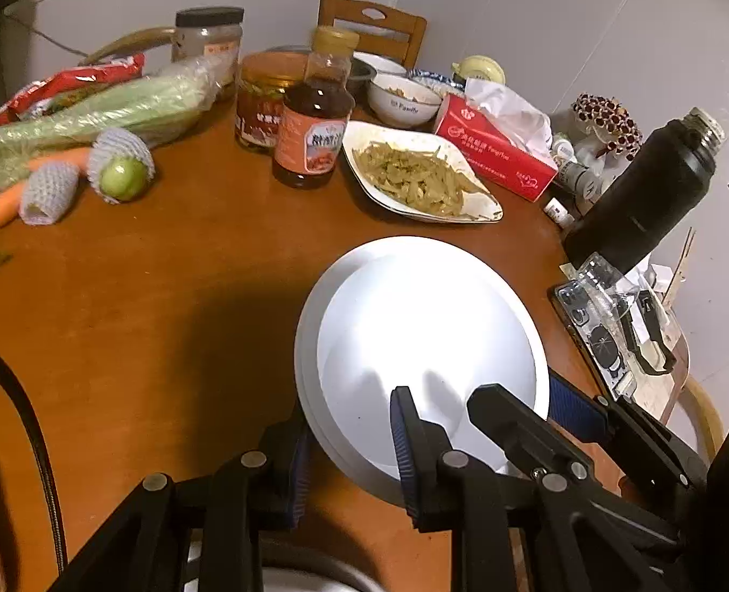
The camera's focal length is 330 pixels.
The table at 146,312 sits 18.9 cm from the camera.
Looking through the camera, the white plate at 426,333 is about 15.8 cm away.
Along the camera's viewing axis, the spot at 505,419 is 10.2 cm out.
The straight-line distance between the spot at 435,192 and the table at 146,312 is 28.4 cm.
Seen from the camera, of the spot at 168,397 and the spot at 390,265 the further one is the spot at 168,397.
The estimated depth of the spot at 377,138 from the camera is 35.6 cm.
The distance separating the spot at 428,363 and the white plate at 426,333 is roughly 1.4 cm.
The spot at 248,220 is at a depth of 26.0 cm.
